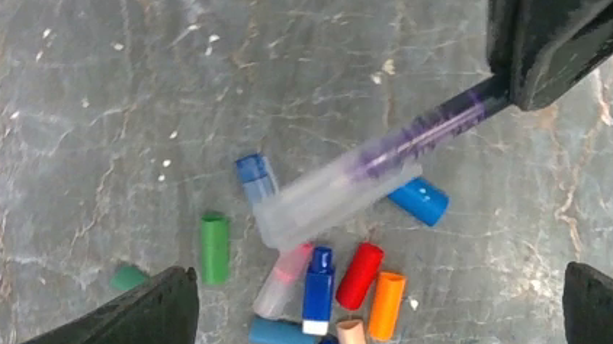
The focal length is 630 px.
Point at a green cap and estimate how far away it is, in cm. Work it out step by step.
Position in the image: (215, 227)
Edge pixels: (214, 212), (214, 283)
Apparent size = 283 − 212 = 71 px
Real size ≈ 3.3 cm
Depth = focal length × real size / apparent size = 630 × 3.3 / 71 = 29.3 cm
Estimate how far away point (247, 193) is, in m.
0.28
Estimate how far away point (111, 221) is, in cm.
29.3
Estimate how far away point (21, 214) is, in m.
0.29
